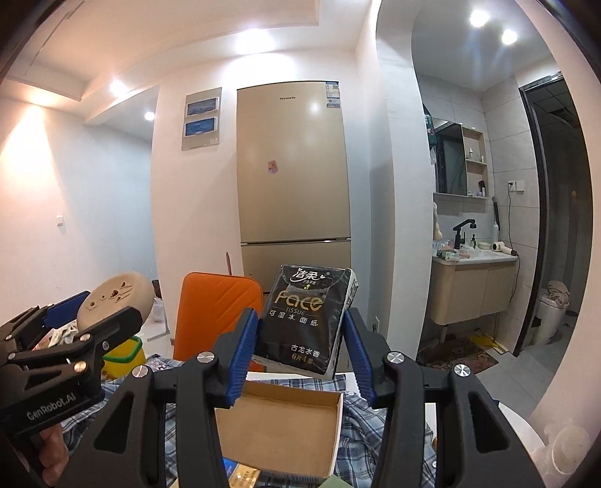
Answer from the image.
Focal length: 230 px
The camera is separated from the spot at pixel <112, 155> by 81 in.
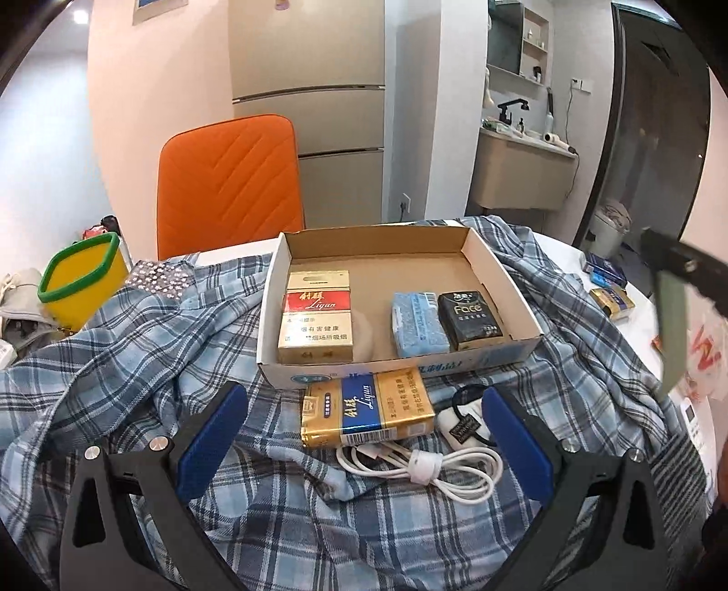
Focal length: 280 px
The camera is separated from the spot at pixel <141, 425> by 6 in.
